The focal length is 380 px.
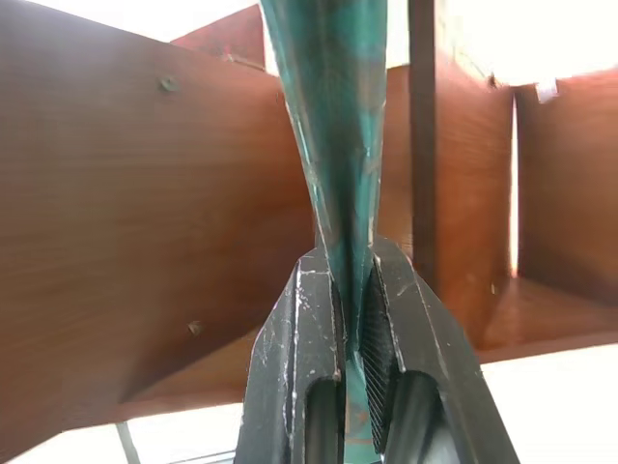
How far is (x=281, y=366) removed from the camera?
0.062 metres

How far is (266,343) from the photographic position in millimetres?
66

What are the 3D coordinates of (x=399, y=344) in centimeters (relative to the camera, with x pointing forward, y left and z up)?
(6.3, -1.5, -1.8)

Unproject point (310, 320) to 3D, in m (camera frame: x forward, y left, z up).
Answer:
(0.067, 0.000, -0.015)

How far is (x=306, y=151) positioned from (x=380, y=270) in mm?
29

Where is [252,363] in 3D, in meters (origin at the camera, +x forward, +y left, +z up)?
(0.064, 0.010, -0.022)

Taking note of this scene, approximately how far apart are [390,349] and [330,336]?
0.033 ft

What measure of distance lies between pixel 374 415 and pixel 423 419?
0.012m

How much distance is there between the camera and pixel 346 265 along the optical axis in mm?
71

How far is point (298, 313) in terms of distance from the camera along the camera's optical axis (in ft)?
0.226

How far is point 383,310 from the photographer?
69mm

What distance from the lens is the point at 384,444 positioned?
0.070m

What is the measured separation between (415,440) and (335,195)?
44 mm

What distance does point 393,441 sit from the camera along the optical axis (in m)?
0.068

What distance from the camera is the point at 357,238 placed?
0.069 meters

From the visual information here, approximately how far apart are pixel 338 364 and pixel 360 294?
0.017 meters

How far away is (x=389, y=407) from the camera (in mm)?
65

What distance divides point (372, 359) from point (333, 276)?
1.7 centimetres
